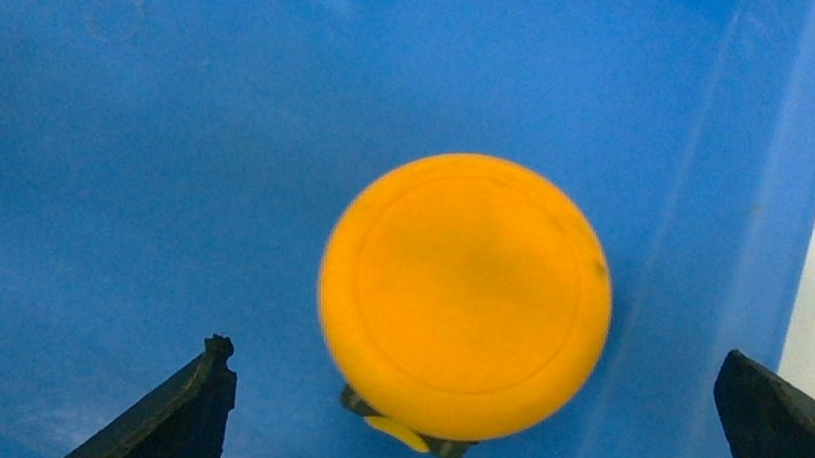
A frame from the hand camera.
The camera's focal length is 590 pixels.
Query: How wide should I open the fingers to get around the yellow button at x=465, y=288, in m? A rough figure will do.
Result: 0.04 meters
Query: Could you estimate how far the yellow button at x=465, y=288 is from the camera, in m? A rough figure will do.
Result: That's 0.08 meters.
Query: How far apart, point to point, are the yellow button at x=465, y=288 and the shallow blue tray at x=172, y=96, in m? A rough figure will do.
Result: I get 0.13 meters.
